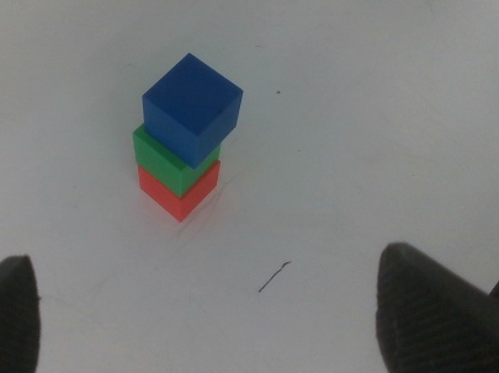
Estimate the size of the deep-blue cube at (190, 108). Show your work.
Physical size ≈ 6.7 cm
Endpoints: (162, 145), (218, 73)
Apparent size = √((218 - 162)² + (145 - 73)²) = 91 px
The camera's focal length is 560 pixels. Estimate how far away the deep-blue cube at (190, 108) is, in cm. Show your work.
Depth = focal length × physical size / apparent size = 560 × 6.7 / 91 = 41.2 cm
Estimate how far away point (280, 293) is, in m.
0.471
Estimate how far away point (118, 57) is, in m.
0.612
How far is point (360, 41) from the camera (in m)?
0.606
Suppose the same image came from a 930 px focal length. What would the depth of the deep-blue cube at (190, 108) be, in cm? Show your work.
Depth = focal length × physical size / apparent size = 930 × 6.7 / 91 = 68.5 cm
